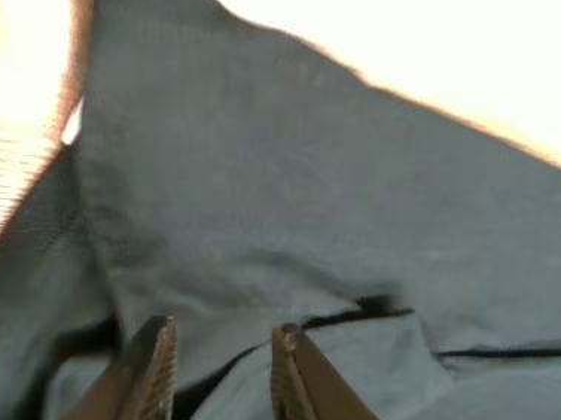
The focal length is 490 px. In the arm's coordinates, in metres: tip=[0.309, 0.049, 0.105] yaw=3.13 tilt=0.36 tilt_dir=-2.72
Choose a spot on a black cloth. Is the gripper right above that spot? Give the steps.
Black cloth: pixel (276, 197)
Where the gripper would land: (134, 170)
Gap right in the picture ≈ 0.064 m
Gap up in the picture ≈ -0.019 m
Picture right, in the arm's axes = (cos(yaw), sin(yaw)) = (cos(3.13), sin(3.13)) = (-1.000, 0.012)
Picture up, in the arm's axes = (-sin(yaw), cos(yaw)) = (-0.012, -1.000)
Move = gap right × picture right + gap up × picture up = 0.064 × (-1.000, 0.012) + (-0.019) × (-0.012, -1.000) = (-0.064, 0.020) m
New position = tip + move = (0.309, 0.049) + (-0.064, 0.020) = (0.245, 0.069) m
Distance to move = √((-0.064)² + 0.020²) = 0.067 m
Lined up (within 0.02 m)? 0.067 ≥ 0.02, so no
